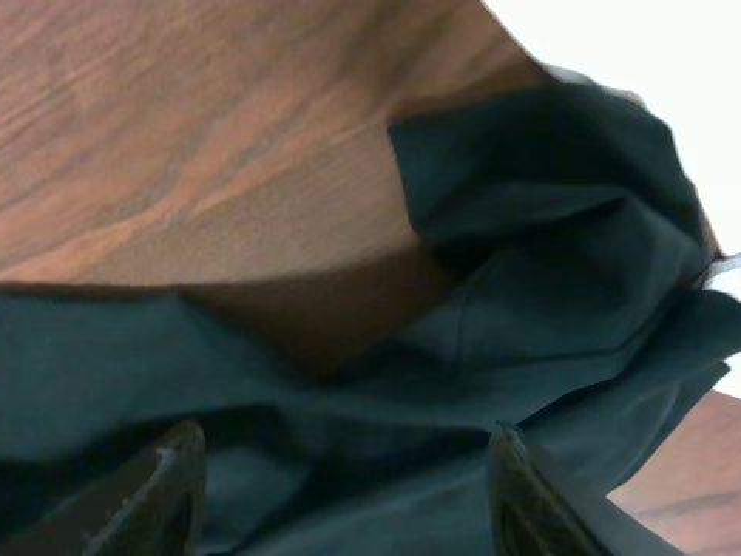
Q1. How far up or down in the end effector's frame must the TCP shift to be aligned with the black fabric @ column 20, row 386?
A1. Down: 0.090 metres

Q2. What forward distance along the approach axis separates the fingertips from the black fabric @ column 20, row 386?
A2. Around 0.140 metres

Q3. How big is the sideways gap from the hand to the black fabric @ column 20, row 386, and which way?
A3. Left: 0.172 metres

